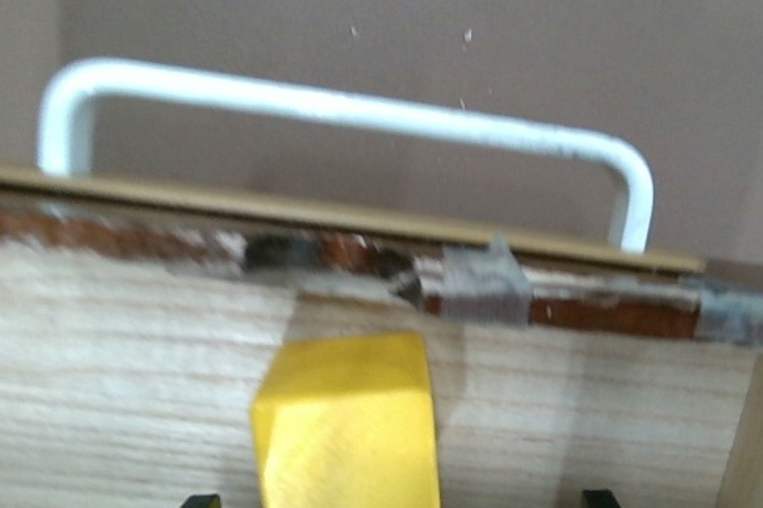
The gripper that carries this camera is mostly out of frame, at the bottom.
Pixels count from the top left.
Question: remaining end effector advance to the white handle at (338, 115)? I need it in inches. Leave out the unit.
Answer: 0.2

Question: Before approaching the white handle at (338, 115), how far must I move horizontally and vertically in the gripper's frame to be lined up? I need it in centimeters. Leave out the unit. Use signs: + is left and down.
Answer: 1.6, -10.3

